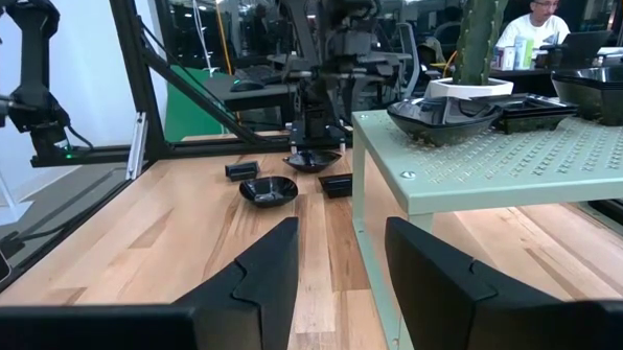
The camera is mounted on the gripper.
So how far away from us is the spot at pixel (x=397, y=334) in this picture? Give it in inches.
11.2 inches
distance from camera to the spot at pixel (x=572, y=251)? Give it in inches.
14.7 inches
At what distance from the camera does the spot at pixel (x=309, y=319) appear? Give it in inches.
12.1 inches
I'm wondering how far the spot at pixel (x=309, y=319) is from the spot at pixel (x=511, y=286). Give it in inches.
10.7 inches
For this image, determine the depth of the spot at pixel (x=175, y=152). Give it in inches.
30.0 inches
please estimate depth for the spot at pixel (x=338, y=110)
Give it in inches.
22.4 inches
